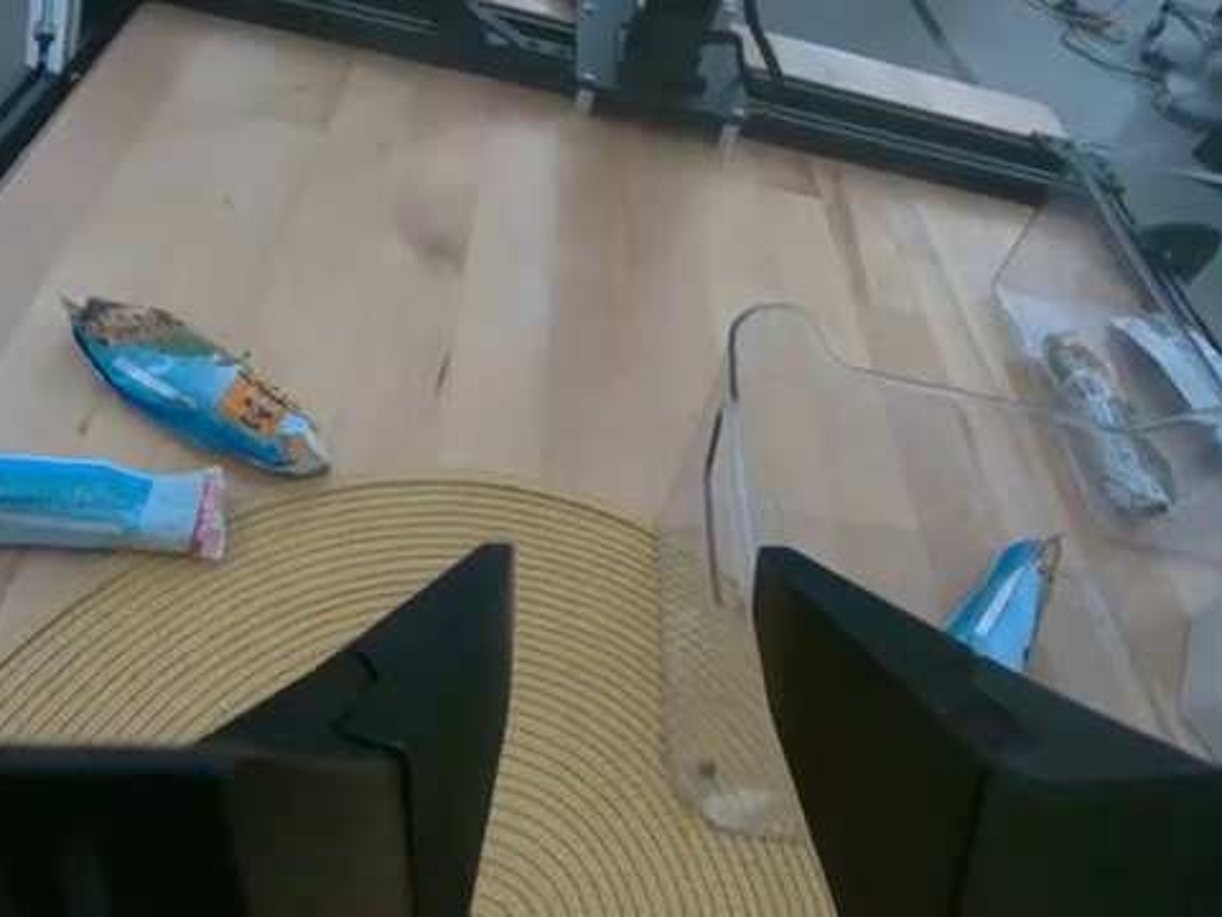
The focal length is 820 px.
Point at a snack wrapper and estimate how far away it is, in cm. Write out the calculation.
Pixel: (166, 368)
Opposite edges: (68, 305), (321, 471)
Size in pixels = √((321 - 68)² + (471 - 305)²) = 303 px
Physical size ≈ 12.9 cm
Distance = focal length · physical size / size in pixels = 820 · 12.9 / 303 = 34.9 cm
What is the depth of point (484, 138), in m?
0.525
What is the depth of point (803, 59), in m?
0.689
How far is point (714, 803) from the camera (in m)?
0.292
